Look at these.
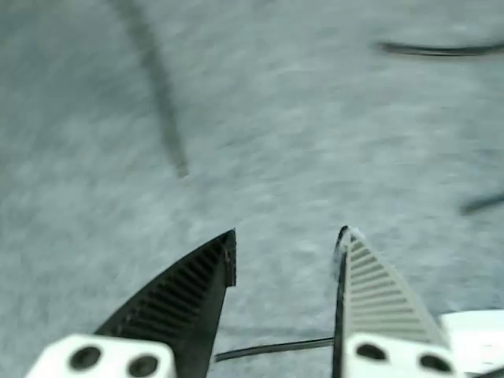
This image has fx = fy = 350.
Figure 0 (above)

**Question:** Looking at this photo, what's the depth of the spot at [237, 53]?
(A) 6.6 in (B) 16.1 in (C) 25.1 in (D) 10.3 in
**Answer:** A

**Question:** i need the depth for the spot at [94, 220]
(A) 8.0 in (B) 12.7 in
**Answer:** A

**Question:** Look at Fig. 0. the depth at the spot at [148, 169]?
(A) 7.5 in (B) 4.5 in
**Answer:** A

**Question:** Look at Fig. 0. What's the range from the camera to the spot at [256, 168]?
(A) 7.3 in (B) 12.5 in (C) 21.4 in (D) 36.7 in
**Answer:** A

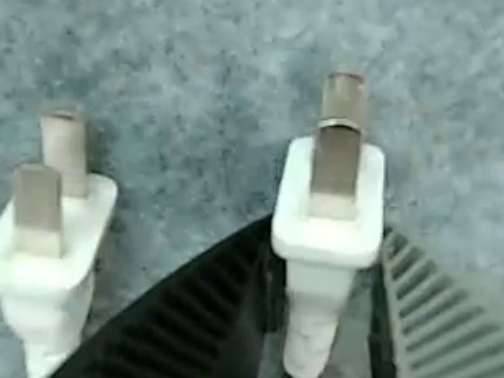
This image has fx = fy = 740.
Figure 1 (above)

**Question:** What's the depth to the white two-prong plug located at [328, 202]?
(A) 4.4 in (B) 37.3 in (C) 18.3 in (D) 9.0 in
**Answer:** A

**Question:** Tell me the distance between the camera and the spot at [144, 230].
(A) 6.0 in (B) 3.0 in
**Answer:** A

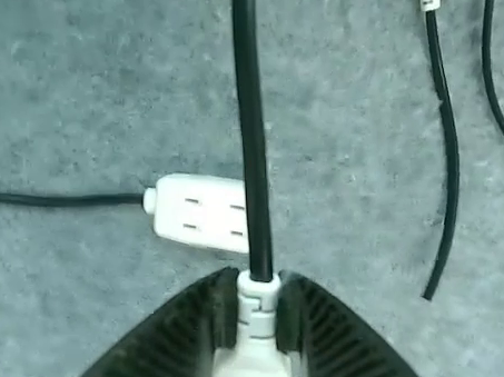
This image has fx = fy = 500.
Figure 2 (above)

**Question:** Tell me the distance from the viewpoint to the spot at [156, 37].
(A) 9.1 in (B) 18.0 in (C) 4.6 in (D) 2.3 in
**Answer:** A

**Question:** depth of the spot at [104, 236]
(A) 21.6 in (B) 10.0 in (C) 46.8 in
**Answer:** B

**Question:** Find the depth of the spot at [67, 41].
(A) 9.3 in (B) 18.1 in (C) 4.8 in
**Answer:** A

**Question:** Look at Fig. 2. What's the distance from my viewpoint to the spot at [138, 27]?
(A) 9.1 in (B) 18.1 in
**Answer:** A

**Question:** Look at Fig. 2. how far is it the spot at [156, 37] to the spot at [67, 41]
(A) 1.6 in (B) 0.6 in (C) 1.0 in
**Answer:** A

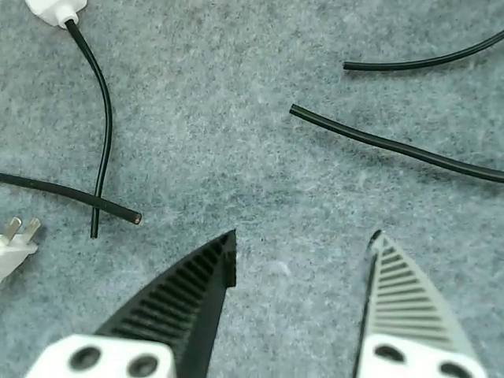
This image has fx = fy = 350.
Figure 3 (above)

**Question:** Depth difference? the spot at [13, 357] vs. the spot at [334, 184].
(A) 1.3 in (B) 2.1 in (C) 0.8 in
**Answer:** A

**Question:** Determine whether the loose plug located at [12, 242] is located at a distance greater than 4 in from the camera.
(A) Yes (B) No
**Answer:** A

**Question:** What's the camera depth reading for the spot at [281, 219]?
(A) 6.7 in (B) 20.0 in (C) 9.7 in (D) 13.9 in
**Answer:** A

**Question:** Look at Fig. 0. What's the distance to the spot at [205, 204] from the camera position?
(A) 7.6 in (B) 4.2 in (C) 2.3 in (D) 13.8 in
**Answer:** A

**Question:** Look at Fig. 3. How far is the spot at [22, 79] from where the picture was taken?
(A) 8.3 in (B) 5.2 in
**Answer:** A

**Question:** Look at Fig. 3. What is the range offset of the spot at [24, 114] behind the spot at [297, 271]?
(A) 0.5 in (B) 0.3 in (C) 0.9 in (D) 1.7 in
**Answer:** D

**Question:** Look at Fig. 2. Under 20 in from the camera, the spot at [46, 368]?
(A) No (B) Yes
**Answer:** B

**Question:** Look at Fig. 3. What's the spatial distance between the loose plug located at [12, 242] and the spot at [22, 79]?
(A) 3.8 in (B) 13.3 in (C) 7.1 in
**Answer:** A

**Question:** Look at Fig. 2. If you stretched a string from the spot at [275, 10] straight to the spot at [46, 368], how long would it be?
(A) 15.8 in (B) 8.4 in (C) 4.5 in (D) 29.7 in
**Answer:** B

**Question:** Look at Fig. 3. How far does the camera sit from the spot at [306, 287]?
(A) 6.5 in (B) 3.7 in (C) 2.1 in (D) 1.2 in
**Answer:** A

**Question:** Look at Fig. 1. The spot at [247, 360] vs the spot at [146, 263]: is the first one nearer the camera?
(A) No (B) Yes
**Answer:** B

